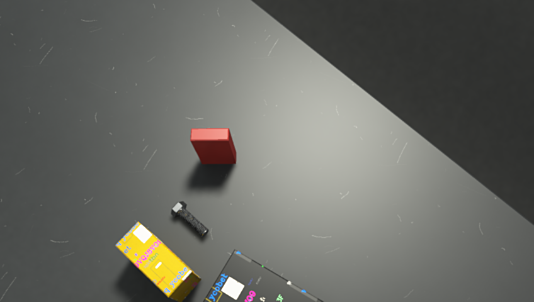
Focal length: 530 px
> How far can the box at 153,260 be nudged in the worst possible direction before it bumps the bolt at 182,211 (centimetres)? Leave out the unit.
2
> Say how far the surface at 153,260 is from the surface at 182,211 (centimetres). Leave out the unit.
6
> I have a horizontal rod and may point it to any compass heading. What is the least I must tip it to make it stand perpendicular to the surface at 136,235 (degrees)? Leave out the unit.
90
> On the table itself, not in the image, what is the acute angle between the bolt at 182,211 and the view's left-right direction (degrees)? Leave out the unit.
41
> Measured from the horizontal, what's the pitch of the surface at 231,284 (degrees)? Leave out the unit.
0
